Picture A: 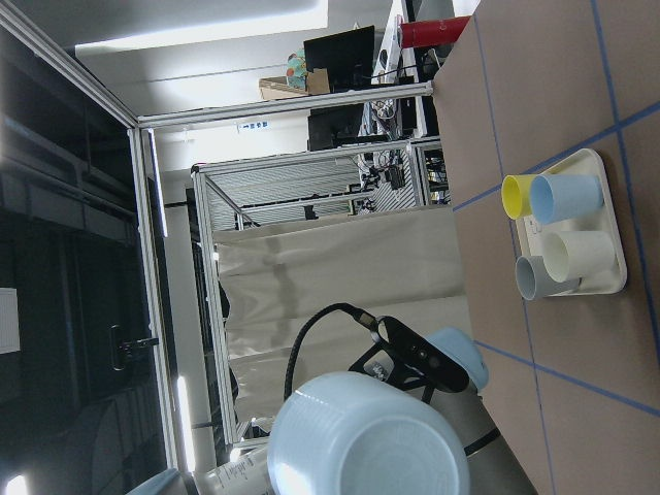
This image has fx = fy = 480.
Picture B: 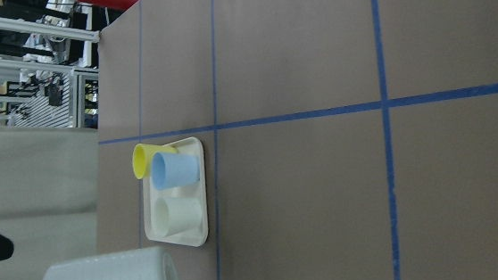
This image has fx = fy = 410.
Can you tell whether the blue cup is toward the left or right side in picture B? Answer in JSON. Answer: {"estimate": "left"}
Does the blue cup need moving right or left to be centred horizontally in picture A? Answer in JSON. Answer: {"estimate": "left"}
